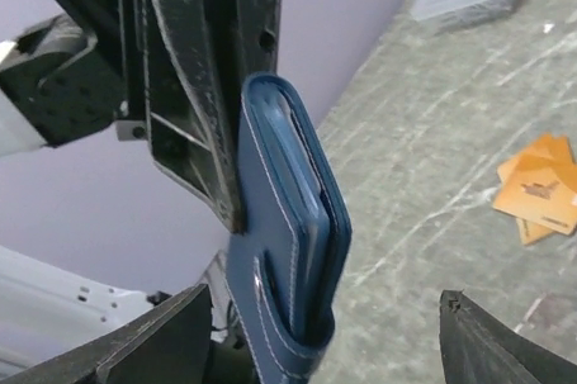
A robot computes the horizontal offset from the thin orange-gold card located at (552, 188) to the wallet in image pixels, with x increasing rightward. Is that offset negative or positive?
Negative
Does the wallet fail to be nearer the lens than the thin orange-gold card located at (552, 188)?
No
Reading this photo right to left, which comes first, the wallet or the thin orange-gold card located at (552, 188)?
The thin orange-gold card
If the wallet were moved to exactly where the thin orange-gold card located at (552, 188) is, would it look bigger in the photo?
No
